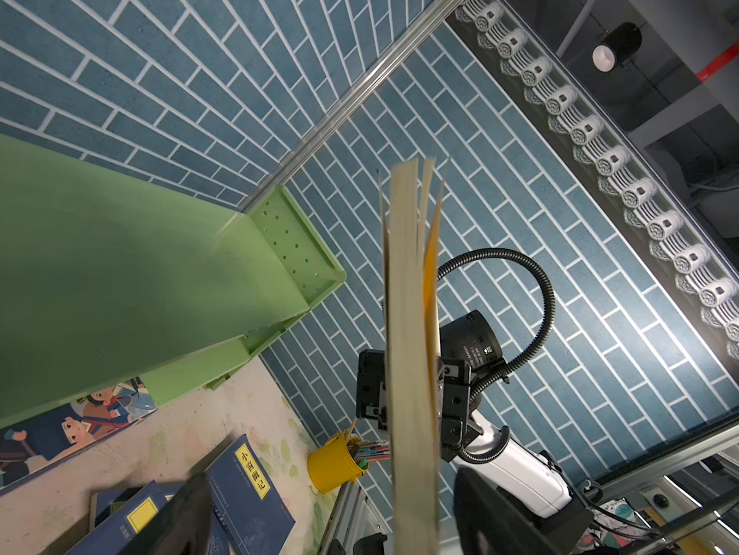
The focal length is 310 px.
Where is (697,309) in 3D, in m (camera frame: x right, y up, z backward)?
(0.652, -0.064, -0.713)

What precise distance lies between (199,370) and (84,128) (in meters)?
0.362

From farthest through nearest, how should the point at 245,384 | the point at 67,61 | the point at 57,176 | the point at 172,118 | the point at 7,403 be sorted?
the point at 245,384 > the point at 172,118 > the point at 67,61 > the point at 57,176 > the point at 7,403

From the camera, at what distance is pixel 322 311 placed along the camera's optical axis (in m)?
0.837

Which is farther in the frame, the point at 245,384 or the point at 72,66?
the point at 245,384

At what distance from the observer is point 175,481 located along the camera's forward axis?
16.40 inches

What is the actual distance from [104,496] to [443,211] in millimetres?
778

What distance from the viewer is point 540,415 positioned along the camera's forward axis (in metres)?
0.761

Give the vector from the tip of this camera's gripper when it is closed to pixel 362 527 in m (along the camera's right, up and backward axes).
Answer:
(-0.006, -0.519, -0.641)

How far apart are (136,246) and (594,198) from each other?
834 mm

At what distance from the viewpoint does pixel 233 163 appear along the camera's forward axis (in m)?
0.692

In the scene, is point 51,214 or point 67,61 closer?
point 51,214

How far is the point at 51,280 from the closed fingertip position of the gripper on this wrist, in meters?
0.214

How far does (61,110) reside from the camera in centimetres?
37.7

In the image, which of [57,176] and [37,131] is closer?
[57,176]

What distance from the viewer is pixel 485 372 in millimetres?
324

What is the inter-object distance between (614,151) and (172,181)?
0.906 meters

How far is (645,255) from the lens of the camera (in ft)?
2.368

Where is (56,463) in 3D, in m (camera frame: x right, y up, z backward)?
(-0.249, -0.137, -0.208)

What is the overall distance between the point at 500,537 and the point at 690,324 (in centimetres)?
89.5

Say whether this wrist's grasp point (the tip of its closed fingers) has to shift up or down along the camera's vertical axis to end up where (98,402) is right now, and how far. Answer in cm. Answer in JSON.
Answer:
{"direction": "down", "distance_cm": 5.2}

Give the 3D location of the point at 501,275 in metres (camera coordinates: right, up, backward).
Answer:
(0.298, -0.001, -0.765)

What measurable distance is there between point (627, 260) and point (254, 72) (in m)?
0.815

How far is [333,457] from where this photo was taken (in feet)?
2.205

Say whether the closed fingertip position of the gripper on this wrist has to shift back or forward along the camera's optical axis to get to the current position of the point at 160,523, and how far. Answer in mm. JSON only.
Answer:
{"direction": "back", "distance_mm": 27}

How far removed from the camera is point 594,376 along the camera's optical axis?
0.743m

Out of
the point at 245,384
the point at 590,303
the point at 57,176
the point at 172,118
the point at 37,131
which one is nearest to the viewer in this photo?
the point at 57,176
